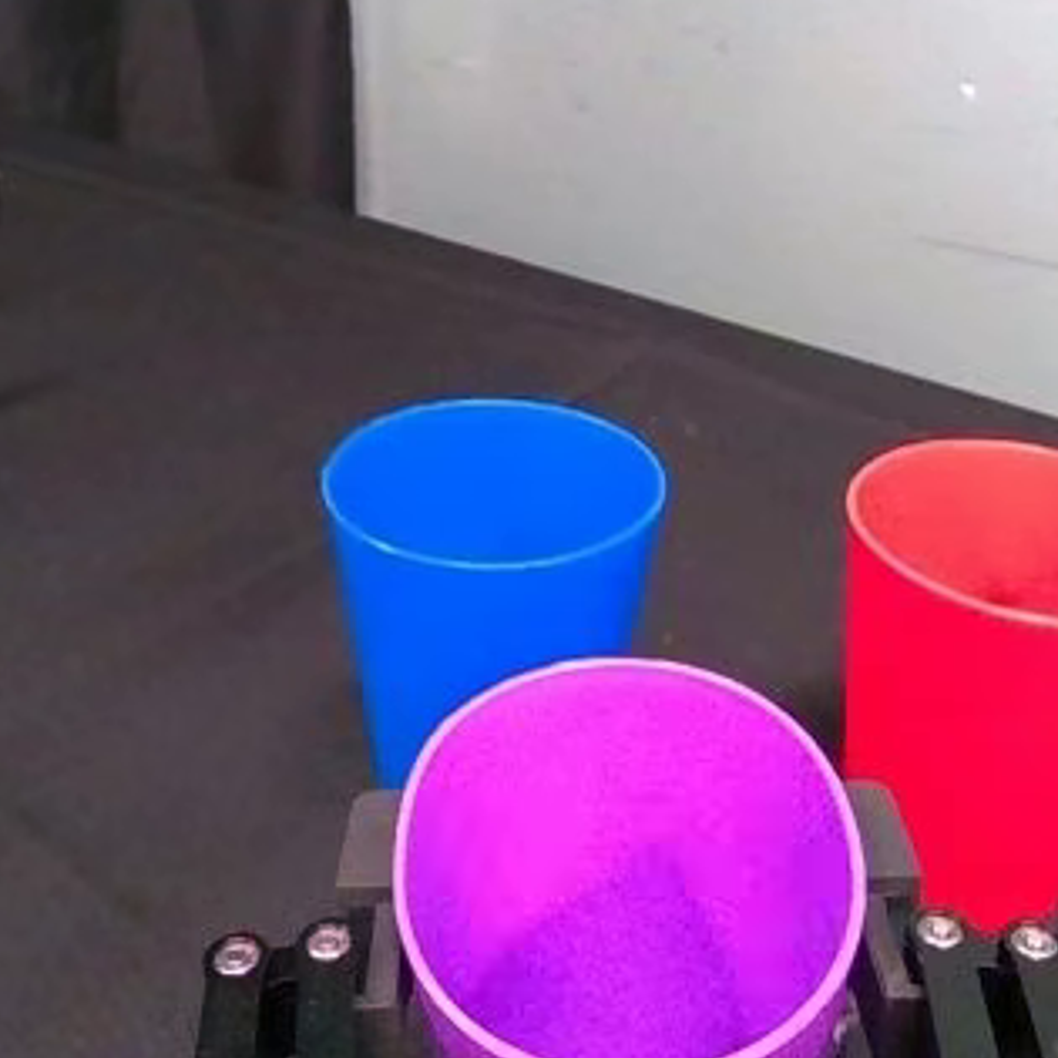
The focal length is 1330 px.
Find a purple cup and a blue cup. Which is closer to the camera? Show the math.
Purple cup: pixel (633, 874), depth ~ 18.9 cm
Blue cup: pixel (492, 522), depth ~ 28.4 cm
Depths: 18.9 < 28.4
Closer: purple cup
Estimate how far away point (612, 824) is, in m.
0.19
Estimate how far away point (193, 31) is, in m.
0.92
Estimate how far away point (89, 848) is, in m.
0.27
